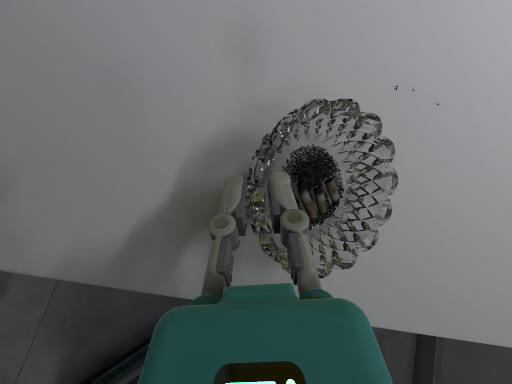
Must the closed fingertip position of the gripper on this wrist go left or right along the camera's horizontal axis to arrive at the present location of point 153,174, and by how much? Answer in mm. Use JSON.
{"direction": "left", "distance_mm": 76}

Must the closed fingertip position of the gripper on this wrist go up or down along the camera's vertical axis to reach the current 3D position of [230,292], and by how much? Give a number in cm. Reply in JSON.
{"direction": "down", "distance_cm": 2.8}

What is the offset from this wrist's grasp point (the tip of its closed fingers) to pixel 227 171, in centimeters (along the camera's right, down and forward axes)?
(-2.4, -1.9, 4.7)

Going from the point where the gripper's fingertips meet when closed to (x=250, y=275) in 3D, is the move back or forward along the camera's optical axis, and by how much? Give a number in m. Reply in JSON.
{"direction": "forward", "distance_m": 0.040}

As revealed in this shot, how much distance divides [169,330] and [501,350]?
4.359 ft

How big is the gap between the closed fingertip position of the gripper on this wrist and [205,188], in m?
0.058

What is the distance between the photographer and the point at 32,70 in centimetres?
14.6

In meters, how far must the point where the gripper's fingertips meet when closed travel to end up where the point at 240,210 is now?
0.021

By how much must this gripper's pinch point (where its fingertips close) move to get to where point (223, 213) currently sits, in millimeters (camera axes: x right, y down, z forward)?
(-17, 8, -19)

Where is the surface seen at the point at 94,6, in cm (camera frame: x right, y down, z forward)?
(-12.4, -14.3, 16.2)

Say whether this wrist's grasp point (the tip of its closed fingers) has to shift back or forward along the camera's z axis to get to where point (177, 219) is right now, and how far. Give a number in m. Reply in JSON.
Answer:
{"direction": "forward", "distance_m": 0.034}

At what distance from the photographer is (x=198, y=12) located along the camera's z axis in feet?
0.594

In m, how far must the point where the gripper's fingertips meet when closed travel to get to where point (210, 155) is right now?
0.067

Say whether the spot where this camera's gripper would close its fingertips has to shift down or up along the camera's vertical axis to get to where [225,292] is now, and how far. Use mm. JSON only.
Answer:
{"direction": "down", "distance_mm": 28}

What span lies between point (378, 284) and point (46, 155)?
0.272 metres

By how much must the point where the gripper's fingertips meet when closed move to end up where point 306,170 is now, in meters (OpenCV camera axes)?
(0.033, -0.017, 0.023)

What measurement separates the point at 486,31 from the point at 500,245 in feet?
0.875

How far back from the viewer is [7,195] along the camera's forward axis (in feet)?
0.438

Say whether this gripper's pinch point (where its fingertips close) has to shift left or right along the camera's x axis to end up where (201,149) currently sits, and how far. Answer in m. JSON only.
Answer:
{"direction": "left", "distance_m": 0.044}

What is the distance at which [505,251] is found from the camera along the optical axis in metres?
0.223
